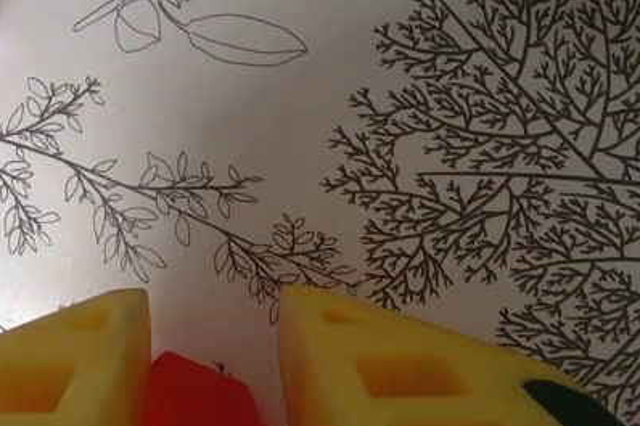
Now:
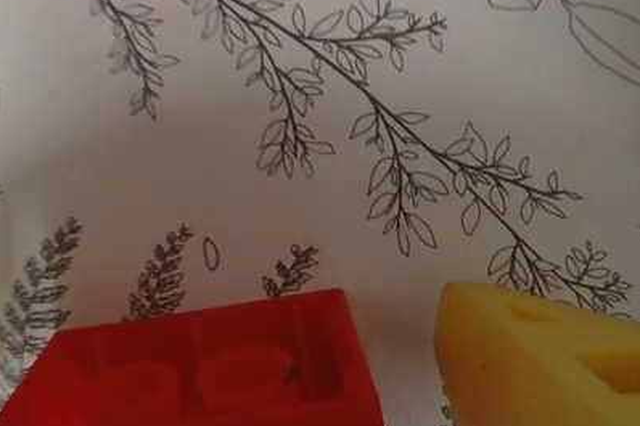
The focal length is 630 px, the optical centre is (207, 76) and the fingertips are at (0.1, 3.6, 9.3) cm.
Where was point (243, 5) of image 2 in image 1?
out of view
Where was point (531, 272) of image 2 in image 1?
[250, 259]
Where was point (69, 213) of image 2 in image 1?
out of view
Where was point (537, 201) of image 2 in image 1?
[229, 196]
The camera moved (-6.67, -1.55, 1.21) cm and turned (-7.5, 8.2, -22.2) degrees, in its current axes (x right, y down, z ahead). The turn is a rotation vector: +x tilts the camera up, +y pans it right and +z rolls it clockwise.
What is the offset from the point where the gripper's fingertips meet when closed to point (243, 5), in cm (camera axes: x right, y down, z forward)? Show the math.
Same point in image 1: out of view, so can't triangulate
Depth ≈ 9.7 cm
Right of the camera = (x − centre x) × depth ÷ focal length = (243 − 207) × 9.7 ÷ 630 = 0.6 cm
Down from the camera = (y − centre y) × depth ÷ focal length = (5 − 76) × 9.7 ÷ 630 = -1.1 cm
Offset = (right, down, depth) − fingertips = (0.6, -1.1, 9.7) − (0.1, 3.6, 9.3) = (0.5, -4.7, 0.4) cm
Between the fingers? no
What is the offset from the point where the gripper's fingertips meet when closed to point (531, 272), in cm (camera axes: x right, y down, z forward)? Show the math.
Same point in image 1: (250, 259)
Lens distortion: small
Without the rotation = (250, 259) rotated by (7.5, -8.2, 22.2) degrees = (107, 161)
Disparity in x = 107 − 531 = -424 px
Pixels from centre = 107 − 207 = -100 px
Depth = (focal length × move right − pixels from centre × move ahead) ÷ disparity = (630 × (-6.67) − (-100) × 1.21) ÷ (-424) = (-4202.1 − (-121)) ÷ (-424) = -4081.1 ÷ (-424) = 9.6 cm
Right of the camera = (x − centre x) × depth ÷ focal length = (531 − 207) × 9.6 ÷ 630 = 4.9 cm
Down from the camera = (y − centre y) × depth ÷ focal length = (272 − 76) × 9.6 ÷ 630 = 3.0 cm
Offset = (right, down, depth) − fingertips = (4.9, 3.0, 9.6) − (0.1, 3.6, 9.3) = (4.8, -0.6, 0.3) cm
Between the fingers? maybe
